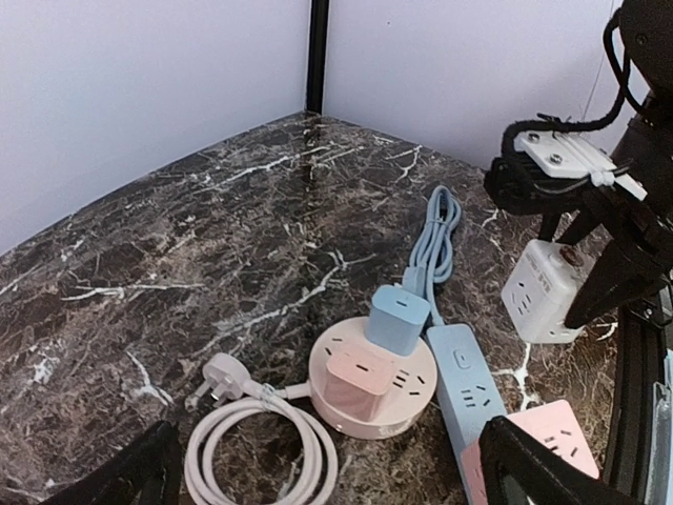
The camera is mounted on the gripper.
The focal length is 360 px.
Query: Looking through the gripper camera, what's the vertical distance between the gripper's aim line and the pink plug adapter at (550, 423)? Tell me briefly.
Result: Around 2.9 in down, I think.
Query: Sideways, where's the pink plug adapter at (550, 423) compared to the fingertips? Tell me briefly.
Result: 5.1 in right, approximately.
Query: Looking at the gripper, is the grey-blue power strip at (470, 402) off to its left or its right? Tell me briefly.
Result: Easy: right.
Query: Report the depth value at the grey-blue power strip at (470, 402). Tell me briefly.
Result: Looks like 9.6 in.
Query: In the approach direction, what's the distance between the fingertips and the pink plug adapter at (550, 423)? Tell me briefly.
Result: Close to 2.1 in.
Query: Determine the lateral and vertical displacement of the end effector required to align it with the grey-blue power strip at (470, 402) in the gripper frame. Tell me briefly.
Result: You'd move 4.1 in right and 4.5 in down.
